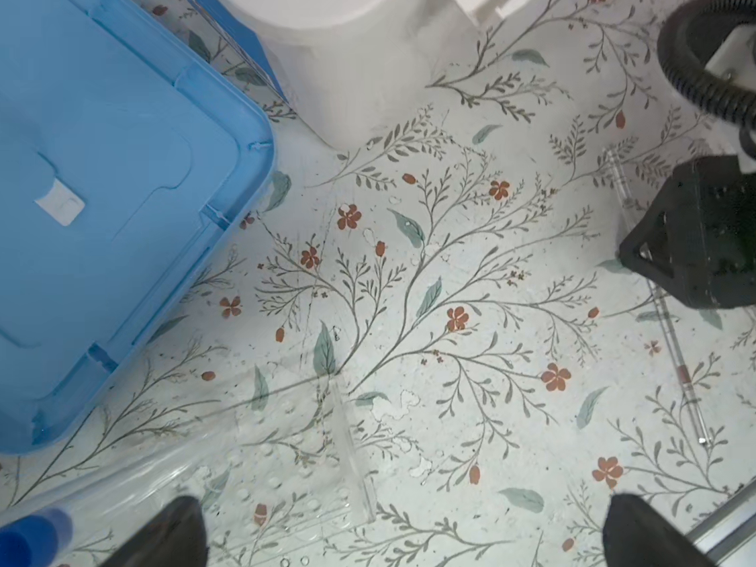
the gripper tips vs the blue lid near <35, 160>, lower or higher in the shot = lower
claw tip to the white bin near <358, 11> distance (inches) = 5.1
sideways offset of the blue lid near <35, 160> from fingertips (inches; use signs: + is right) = -9.3
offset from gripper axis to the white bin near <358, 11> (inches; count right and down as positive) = (-0.5, -3.6)
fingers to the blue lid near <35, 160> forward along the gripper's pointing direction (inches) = 9.0
